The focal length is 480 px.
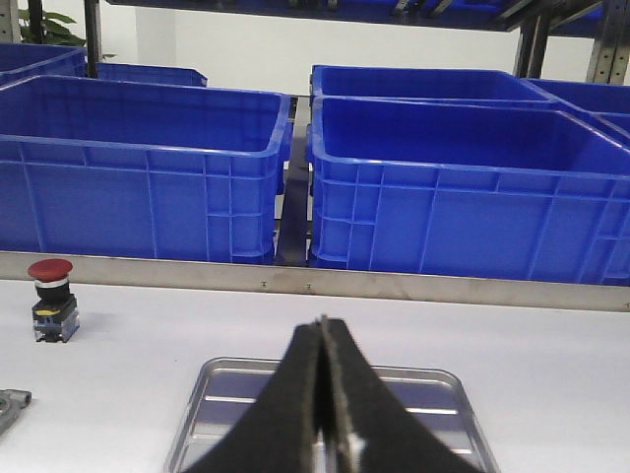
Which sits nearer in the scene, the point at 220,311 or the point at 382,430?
the point at 382,430

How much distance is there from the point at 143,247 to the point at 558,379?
472mm

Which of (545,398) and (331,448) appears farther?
(545,398)

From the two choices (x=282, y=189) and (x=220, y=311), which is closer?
(x=220, y=311)

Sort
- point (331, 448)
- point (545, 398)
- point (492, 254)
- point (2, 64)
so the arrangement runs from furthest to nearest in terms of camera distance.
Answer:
point (2, 64), point (492, 254), point (545, 398), point (331, 448)

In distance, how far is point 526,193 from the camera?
1.734ft

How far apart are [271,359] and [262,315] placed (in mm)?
80

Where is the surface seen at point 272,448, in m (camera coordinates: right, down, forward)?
(-0.007, 0.031, 0.067)

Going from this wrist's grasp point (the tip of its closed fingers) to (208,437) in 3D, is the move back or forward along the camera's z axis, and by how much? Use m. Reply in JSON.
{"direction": "forward", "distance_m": 0.248}

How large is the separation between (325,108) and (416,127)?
0.15 metres

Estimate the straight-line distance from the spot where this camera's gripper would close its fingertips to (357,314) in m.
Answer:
0.44

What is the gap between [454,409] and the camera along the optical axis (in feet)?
1.34

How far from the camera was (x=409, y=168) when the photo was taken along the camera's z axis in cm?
52.2

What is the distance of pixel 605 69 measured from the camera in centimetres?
120.8

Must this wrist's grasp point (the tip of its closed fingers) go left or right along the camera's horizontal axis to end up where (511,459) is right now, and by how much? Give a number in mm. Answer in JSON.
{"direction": "right", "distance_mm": 144}

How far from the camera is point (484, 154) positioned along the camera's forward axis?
2.587ft

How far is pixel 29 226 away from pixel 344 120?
1.508 ft

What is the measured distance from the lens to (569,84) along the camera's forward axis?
94.8cm

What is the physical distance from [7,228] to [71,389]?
0.884 ft

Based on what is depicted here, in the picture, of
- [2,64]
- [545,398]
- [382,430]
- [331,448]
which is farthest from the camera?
[2,64]

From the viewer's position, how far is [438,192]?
0.53m

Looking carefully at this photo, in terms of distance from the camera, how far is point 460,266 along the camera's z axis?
1.902 ft

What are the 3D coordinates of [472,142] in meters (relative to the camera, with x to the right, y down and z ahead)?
(0.248, -0.135, 0.781)

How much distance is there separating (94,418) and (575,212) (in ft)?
1.69

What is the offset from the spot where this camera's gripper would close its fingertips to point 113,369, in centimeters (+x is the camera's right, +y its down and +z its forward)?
(-18.6, 9.7, 32.2)

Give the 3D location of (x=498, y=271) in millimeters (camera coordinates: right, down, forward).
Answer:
(215, 54, 581)

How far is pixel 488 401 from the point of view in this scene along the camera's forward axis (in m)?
0.43
